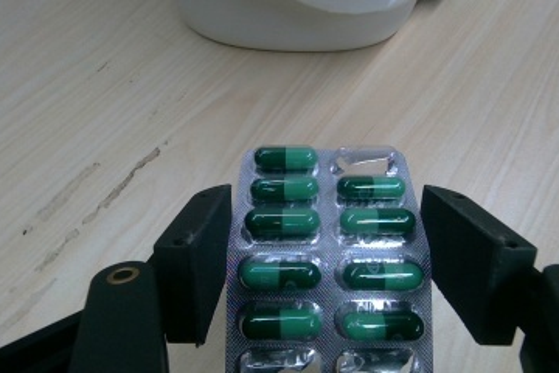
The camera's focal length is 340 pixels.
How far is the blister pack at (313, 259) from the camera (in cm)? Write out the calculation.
Real size: about 5.1 cm
Edges: (229, 259), (429, 259)
Size in the image = 429 - 229 = 200 px
Distance from the camera = focal length * real size / size in the image = 340 * 5.1 / 200 = 8.7 cm
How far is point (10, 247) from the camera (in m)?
0.19
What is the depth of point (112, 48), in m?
0.24
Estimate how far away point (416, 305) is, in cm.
8.2
